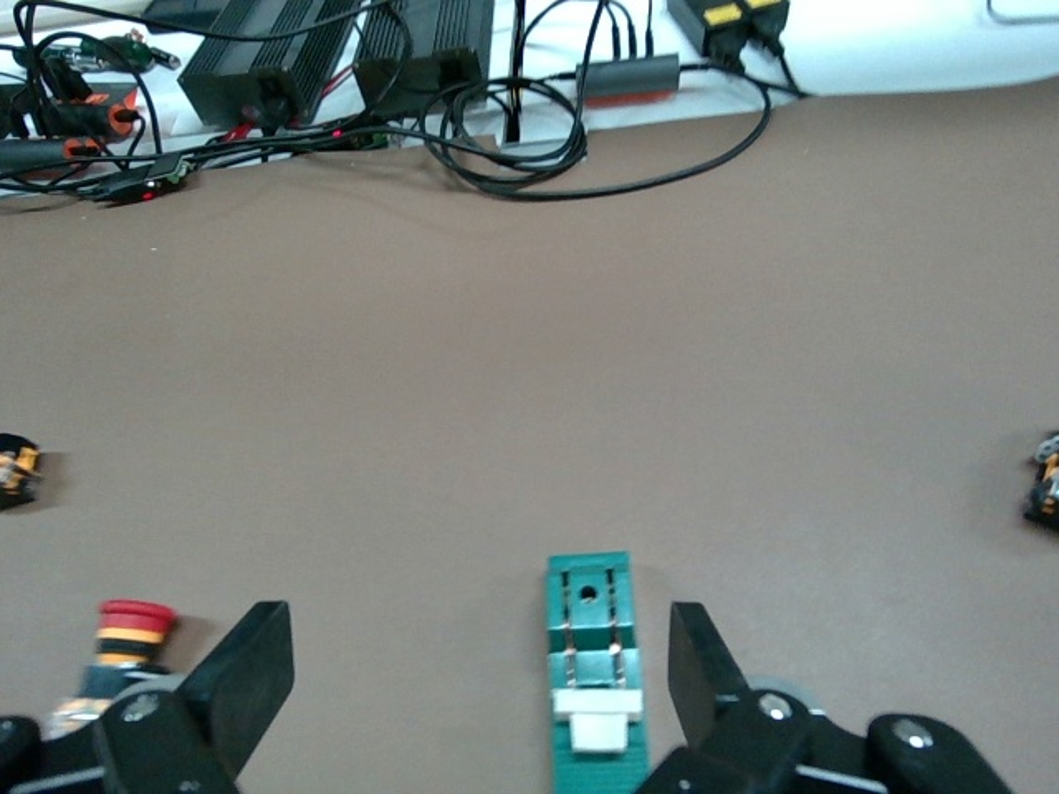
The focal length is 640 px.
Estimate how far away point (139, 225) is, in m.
0.58
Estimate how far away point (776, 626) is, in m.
0.33
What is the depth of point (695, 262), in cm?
47.2
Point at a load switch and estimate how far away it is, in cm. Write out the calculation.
Location: (593, 680)
Edges: (549, 674), (640, 671)
Apparent size = √((640 − 549)² + (674 − 671)²) = 91 px
Physical size ≈ 4.2 cm
Distance = focal length × physical size ÷ apparent size = 640 × 4.2 ÷ 91 = 29.5 cm
